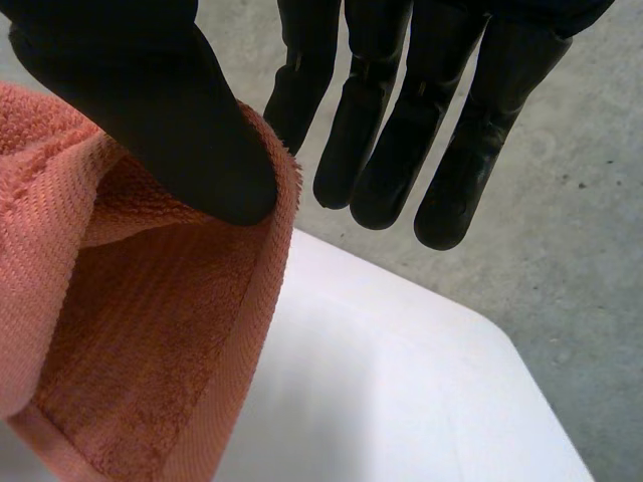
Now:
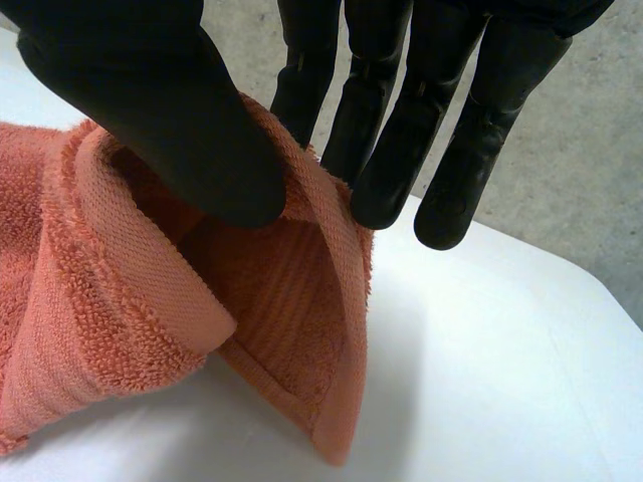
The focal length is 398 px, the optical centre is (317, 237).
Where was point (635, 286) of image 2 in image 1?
[539, 339]
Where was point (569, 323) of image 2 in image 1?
[470, 389]
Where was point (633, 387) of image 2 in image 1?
[525, 461]
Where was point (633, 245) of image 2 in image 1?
[536, 300]
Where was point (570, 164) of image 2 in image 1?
[478, 220]
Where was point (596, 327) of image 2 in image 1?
[497, 391]
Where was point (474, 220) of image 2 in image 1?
[391, 271]
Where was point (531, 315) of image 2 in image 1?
[433, 383]
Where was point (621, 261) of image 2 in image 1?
[526, 315]
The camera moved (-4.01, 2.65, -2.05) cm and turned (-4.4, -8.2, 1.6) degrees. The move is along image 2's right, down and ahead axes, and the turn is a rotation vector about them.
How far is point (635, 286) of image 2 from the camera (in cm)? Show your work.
Match in image 1: (539, 339)
Lens distortion: small
Without the rotation = (539, 339) rotated by (4.4, 8.2, -1.6) degrees = (619, 308)
Shift in y = 308 − 286 = 22 px
Pixels from centre = 308 − 237 = 71 px
Depth = (focal length × move down − pixels from centre × move ahead) ÷ shift = (398 × 2.65 − 71 × (-2.05)) ÷ 22 = (1054.7 − (-145.55)) ÷ 22 = 1200.25 ÷ 22 = 54.6 cm
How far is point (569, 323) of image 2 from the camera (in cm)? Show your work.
Match in image 1: (470, 389)
Lens distortion: small
Without the rotation = (470, 389) rotated by (4.4, 8.2, -1.6) degrees = (539, 359)
Shift in y = 359 − 323 = 36 px
Pixels from centre = 359 − 237 = 122 px
Depth = (focal length × move down − pixels from centre × move ahead) ÷ shift = (398 × 2.65 − 122 × (-2.05)) ÷ 36 = (1054.7 − (-250.1)) ÷ 36 = 1304.8 ÷ 36 = 36.2 cm
